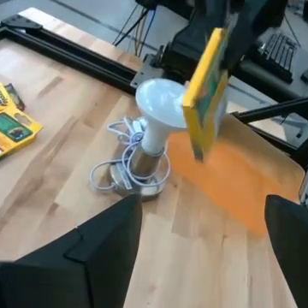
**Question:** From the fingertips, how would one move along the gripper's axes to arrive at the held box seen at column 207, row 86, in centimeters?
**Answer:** 1.0 right, 3.5 up and 11.1 forward

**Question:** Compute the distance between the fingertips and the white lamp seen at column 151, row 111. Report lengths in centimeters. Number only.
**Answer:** 24.7

